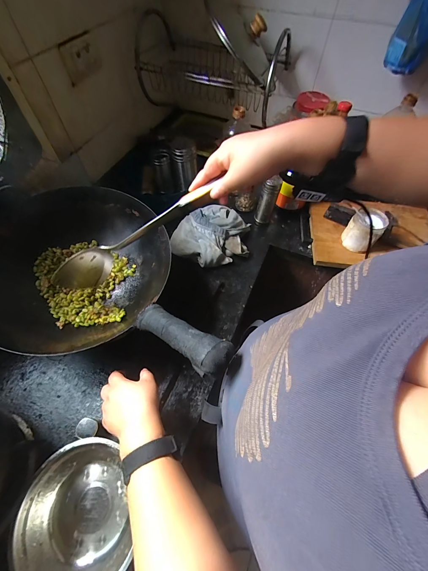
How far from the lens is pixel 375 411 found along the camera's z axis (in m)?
0.134

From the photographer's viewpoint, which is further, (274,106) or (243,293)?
(274,106)

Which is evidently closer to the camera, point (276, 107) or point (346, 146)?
point (346, 146)

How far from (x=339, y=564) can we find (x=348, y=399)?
7.0 centimetres

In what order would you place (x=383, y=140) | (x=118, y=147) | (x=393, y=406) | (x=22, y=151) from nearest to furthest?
(x=393, y=406), (x=383, y=140), (x=22, y=151), (x=118, y=147)

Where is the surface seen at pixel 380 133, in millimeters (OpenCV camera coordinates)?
(187, -171, 281)

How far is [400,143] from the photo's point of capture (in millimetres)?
280

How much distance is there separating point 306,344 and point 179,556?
0.815ft

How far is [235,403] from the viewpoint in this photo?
1.017 ft

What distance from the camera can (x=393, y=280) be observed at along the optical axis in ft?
0.576

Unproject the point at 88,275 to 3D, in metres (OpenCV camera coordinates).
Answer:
(-0.291, -0.022, 0.574)

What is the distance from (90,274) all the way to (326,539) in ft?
1.931

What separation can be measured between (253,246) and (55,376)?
59.2 cm

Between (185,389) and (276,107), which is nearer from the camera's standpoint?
(185,389)

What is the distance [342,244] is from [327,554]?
734 millimetres

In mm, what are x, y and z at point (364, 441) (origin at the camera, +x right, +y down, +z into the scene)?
(76, 80, 127)

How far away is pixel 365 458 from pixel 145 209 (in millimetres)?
575

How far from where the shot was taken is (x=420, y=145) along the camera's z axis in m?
0.277

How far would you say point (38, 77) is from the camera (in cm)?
54.9

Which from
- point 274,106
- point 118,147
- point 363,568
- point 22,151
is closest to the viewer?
point 363,568

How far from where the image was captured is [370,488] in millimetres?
114

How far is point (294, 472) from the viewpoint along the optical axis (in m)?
0.134

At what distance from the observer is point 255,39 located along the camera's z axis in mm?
681
